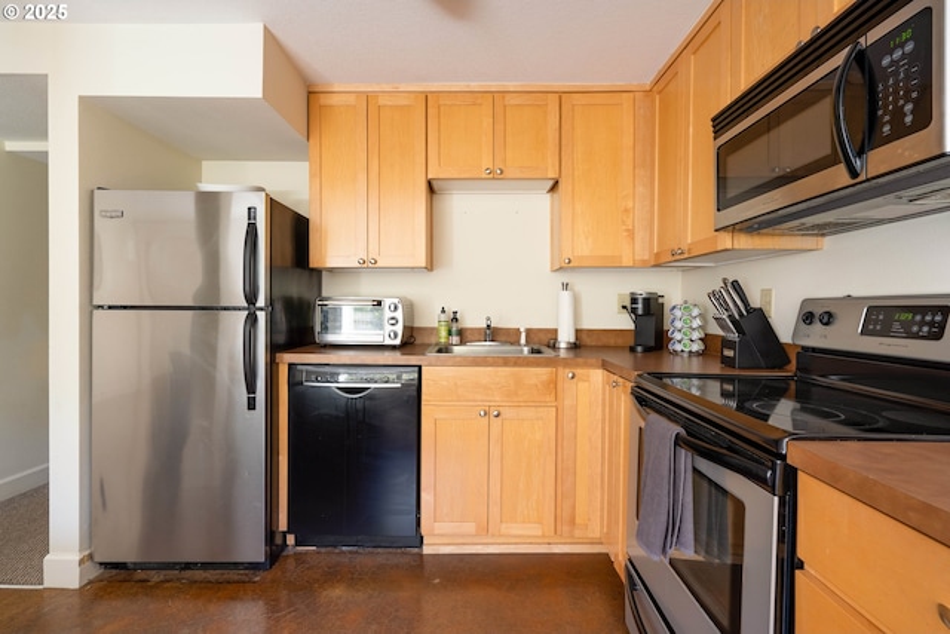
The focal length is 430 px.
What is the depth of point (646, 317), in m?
2.318
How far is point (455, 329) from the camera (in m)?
2.564
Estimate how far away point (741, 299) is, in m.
1.665
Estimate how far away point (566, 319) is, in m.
2.480
